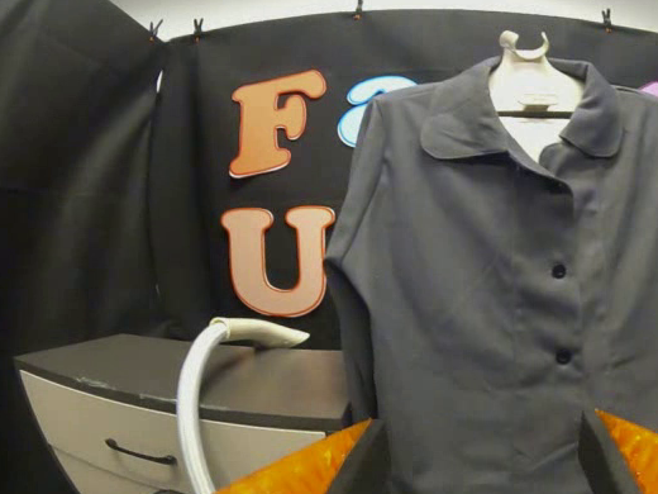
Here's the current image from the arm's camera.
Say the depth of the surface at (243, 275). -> The depth is 44.0 inches.
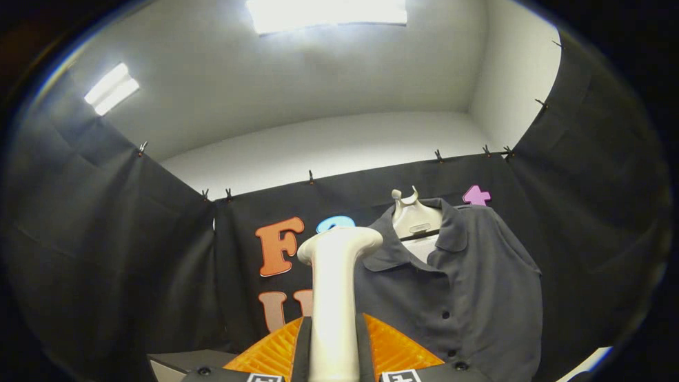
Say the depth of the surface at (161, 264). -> The depth is 28.6 inches.
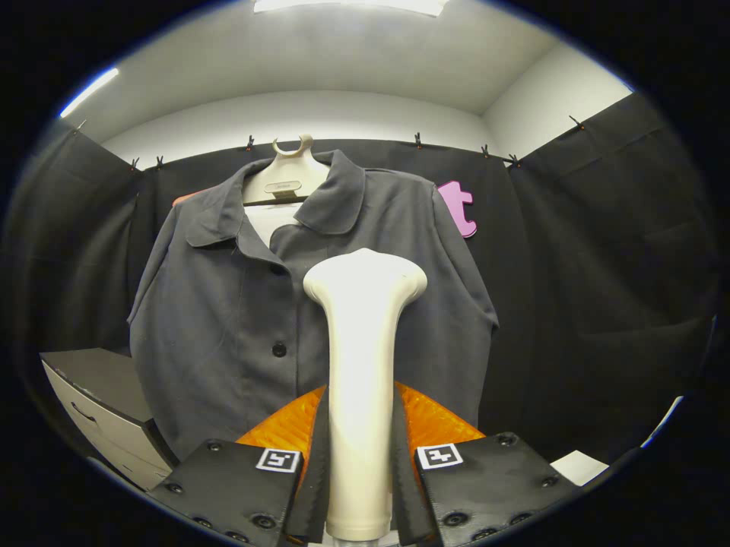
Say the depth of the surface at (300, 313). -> The depth is 9.6 inches.
